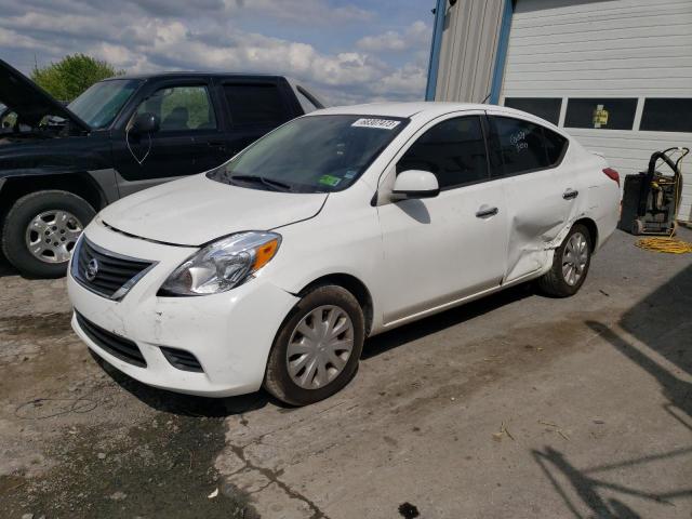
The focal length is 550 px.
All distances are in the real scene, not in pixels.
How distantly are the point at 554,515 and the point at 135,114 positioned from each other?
193 inches

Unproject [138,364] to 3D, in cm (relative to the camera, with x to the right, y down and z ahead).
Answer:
(-107, 54, 281)

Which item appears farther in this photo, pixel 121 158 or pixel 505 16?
pixel 505 16

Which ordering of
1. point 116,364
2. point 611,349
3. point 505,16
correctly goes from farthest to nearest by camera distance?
point 505,16 > point 611,349 > point 116,364

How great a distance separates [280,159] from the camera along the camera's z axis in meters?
3.73

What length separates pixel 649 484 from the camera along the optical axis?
8.16 ft

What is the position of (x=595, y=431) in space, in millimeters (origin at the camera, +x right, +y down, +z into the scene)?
(1318, 912, 2889)

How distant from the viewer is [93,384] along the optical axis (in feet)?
10.8

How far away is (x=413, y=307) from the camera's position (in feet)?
11.5

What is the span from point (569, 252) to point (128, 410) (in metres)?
3.68

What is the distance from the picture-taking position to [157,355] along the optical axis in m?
2.71

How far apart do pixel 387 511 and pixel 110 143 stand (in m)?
4.31

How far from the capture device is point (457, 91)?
10.9 m

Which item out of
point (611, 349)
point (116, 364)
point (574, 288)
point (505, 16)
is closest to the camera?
point (116, 364)

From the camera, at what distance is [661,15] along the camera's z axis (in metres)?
8.01

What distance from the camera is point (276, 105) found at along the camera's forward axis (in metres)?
6.14

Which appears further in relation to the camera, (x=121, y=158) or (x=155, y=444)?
(x=121, y=158)

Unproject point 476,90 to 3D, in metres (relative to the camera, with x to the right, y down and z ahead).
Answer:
(2.48, -3.23, 10.41)

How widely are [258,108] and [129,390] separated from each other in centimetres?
373

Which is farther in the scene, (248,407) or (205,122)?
(205,122)

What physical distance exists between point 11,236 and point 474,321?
4.07m

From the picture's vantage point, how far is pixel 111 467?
8.39 feet

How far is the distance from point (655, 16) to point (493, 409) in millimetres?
7643
